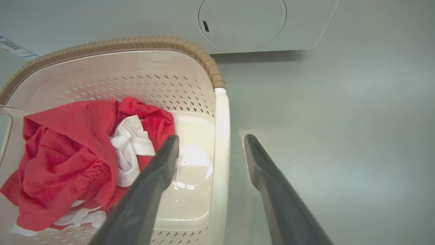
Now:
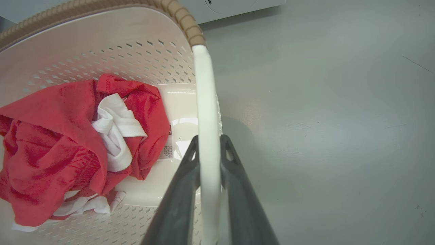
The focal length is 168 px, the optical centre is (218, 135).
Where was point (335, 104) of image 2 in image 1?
[328, 156]
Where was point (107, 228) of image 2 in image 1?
out of view
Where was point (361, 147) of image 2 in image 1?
[349, 198]
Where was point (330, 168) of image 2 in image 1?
[321, 214]
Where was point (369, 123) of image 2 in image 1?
[357, 177]
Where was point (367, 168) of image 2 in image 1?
[354, 218]
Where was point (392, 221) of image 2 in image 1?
out of view
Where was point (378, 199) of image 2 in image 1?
out of view
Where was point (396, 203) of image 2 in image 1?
out of view
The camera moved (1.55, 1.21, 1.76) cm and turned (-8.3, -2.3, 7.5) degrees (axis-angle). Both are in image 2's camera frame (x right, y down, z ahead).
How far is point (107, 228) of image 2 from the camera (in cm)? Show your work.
Same point in image 1: out of view, so can't triangulate
Depth by eye ≈ 20.4 cm
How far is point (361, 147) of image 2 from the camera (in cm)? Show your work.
Same point in image 1: (349, 198)
Lens distortion: small
Without the rotation = (349, 198) rotated by (8.3, 2.3, -7.5) degrees = (361, 155)
Shift in y = 155 - 147 = 8 px, too small to triangulate
Depth by eye ≈ 18.5 cm
